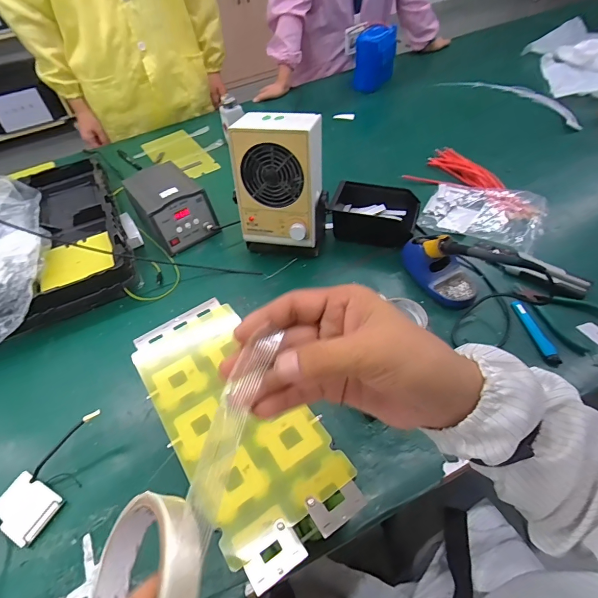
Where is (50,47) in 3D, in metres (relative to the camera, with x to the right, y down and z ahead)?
(-0.649, -0.656, 1.006)

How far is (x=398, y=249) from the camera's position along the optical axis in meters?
0.76

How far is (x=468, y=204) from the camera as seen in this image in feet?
2.59

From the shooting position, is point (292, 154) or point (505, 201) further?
point (505, 201)

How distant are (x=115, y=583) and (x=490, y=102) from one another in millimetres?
1288

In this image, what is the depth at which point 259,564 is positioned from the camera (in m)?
0.33

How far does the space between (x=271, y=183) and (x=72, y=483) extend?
537 millimetres

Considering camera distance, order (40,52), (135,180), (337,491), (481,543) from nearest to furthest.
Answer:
(337,491)
(481,543)
(135,180)
(40,52)

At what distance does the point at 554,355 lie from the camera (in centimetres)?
58.1

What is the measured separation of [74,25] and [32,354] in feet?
2.76

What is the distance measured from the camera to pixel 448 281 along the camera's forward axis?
0.68m

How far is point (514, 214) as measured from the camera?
75.9 centimetres

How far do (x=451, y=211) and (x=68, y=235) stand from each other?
81.3 cm

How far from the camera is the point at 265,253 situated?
783 mm

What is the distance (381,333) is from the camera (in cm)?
21.8

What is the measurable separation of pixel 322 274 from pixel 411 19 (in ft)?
3.17

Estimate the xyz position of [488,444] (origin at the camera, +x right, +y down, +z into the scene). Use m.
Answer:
(0.122, 0.093, 0.247)

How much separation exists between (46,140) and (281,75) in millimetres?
1911

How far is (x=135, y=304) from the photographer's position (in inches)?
28.61

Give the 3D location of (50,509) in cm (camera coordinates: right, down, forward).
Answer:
(-31.6, 26.8, 49.2)

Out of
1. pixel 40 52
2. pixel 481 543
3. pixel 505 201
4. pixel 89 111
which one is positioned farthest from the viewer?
pixel 89 111

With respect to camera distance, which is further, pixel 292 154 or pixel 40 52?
pixel 40 52

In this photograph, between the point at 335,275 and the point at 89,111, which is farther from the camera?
the point at 89,111
